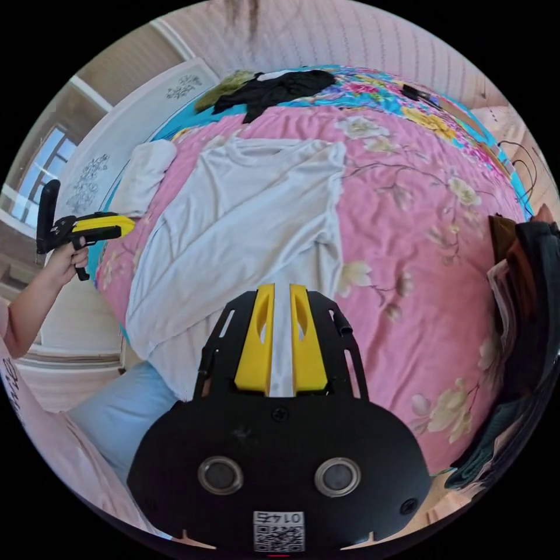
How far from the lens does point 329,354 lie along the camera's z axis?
0.225ft

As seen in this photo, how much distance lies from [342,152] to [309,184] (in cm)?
11.3

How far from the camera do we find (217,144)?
370mm

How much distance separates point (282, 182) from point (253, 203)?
0.226 feet

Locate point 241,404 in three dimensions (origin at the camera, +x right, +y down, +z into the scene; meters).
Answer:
(-0.013, 0.041, 0.046)

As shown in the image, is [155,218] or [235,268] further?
[155,218]

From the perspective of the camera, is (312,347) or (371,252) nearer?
(312,347)

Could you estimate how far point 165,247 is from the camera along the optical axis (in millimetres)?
321

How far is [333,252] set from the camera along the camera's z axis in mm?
225

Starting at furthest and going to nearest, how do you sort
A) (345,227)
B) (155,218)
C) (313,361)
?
1. (155,218)
2. (345,227)
3. (313,361)

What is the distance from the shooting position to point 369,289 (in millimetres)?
200

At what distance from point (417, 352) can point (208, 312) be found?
1.053 feet

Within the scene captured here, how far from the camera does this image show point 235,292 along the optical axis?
0.812 feet

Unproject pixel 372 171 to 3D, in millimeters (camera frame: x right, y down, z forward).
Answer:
(171, -211, 231)

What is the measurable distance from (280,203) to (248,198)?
0.245 ft

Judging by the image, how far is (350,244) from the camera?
0.727ft

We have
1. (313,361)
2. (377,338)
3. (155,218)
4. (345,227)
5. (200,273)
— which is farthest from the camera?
(155,218)

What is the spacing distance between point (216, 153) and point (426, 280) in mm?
552

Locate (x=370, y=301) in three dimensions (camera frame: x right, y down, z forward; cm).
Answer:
(11.9, 2.2, 19.6)

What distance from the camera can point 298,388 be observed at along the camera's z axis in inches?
2.25

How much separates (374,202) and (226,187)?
0.307 metres

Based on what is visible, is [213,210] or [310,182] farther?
[213,210]

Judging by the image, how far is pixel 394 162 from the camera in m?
0.216
